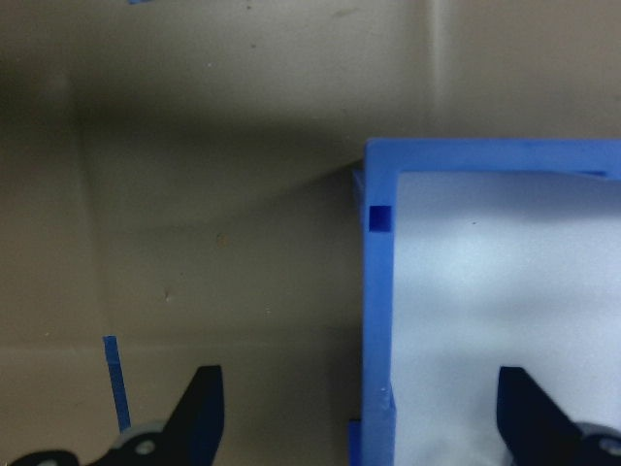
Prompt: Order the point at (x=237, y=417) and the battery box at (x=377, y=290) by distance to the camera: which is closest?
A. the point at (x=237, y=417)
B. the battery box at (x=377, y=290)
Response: B

